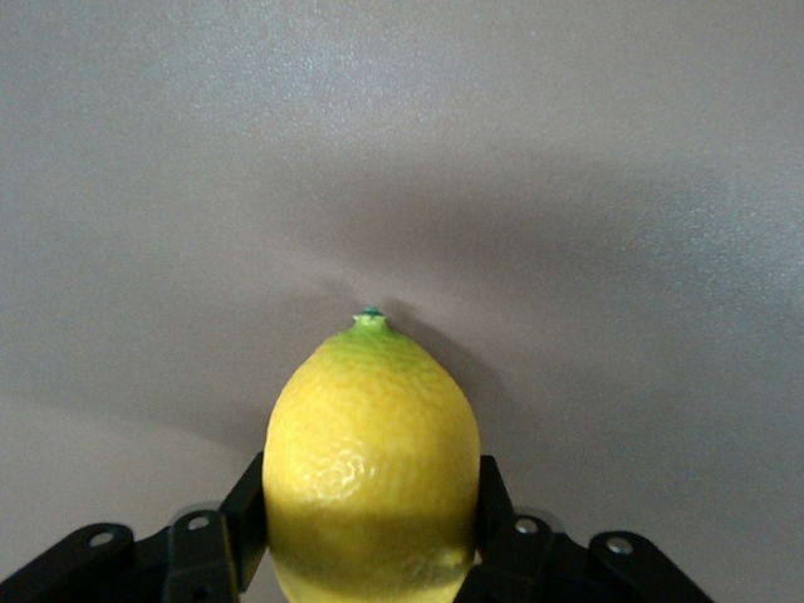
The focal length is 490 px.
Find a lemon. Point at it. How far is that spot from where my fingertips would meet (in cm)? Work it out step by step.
Where the fingertips would meet: pixel (375, 491), depth ≈ 16.4 cm
Lemon: pixel (372, 461), depth ≈ 11.7 cm
Forward = object depth - fingertip depth = 11.7 - 16.4 = -4.7 cm
Right of the fingertips ≈ 0.2 cm
Down from the fingertips ≈ -2.5 cm
Distance = √(forward² + right² + down²) = √((-4.7)² + 0.2² + (-2.5)²) = 5.3 cm
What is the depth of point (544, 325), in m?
0.157
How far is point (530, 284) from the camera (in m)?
0.153
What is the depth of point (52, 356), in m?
0.174
